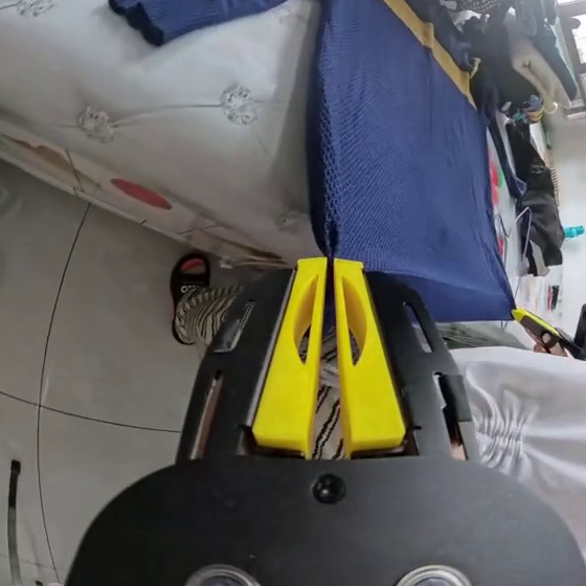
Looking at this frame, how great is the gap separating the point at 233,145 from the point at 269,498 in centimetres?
20.4

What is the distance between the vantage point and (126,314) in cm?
76.0

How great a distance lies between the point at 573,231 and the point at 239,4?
2224 mm

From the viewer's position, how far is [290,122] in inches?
8.20

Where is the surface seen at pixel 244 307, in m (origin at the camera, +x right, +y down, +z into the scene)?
(-0.016, 0.005, 0.097)

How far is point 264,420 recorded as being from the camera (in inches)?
2.69

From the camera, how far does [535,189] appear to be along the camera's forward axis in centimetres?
65.9

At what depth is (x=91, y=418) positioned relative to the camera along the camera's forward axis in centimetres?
70.4

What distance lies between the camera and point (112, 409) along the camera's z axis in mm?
740

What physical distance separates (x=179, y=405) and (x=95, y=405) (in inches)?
10.01

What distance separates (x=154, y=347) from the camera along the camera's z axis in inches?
31.85

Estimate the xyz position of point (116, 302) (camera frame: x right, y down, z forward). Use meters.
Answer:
(-0.487, 0.037, 0.743)

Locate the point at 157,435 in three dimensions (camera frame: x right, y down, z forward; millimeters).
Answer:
(-424, 441, 814)

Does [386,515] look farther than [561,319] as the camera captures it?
No

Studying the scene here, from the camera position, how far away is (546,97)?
1.591 feet

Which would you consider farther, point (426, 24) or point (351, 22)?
point (426, 24)

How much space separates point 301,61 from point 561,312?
2193 millimetres

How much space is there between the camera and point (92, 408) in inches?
27.85

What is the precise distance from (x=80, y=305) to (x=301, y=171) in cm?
76.0

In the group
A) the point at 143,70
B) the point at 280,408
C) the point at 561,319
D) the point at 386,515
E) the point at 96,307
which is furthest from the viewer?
the point at 561,319

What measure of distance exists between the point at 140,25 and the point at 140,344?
2.634 ft

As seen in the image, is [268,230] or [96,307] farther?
[96,307]

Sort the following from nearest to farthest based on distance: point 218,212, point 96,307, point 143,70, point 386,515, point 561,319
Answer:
point 386,515, point 143,70, point 218,212, point 96,307, point 561,319
